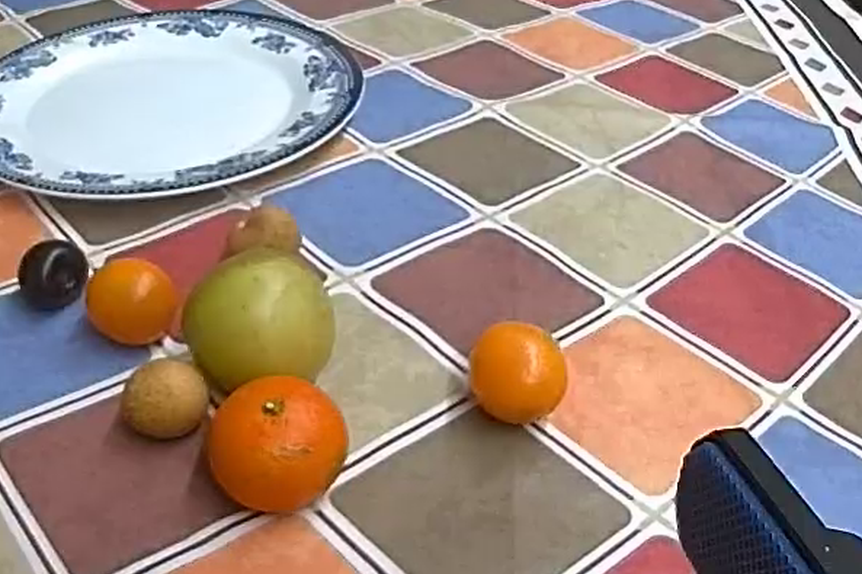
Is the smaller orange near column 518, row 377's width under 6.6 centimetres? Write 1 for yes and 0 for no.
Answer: 1
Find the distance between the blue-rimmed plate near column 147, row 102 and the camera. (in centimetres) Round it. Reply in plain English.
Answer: The distance between the lens and the blue-rimmed plate near column 147, row 102 is 48 centimetres.
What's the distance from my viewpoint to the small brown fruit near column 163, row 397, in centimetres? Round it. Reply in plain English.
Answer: Looking through the camera, the small brown fruit near column 163, row 397 is about 27 centimetres away.
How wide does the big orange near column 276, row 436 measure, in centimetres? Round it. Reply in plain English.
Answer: The physical width of the big orange near column 276, row 436 comes out to 4 centimetres.
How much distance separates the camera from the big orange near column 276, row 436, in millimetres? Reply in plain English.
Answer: The camera is separated from the big orange near column 276, row 436 by 239 millimetres.
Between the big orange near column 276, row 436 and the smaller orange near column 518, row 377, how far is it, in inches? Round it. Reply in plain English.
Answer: The segment joining the smaller orange near column 518, row 377 and the big orange near column 276, row 436 has a length of 3 inches.
